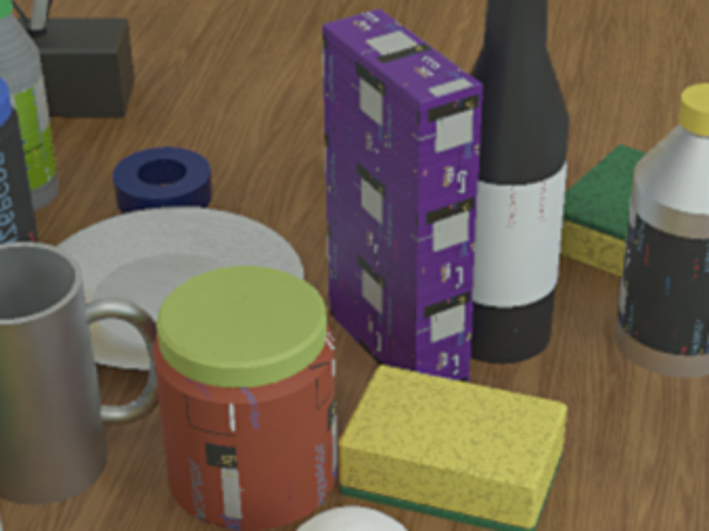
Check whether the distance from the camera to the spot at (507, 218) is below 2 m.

Yes

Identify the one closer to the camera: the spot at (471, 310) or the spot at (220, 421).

spot at (220, 421)

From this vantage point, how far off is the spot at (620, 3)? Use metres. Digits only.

1.223

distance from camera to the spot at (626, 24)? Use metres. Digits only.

1.194

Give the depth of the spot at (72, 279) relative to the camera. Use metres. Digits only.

0.756

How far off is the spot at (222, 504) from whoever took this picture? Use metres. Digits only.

0.742

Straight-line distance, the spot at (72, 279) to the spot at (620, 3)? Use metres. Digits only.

0.614

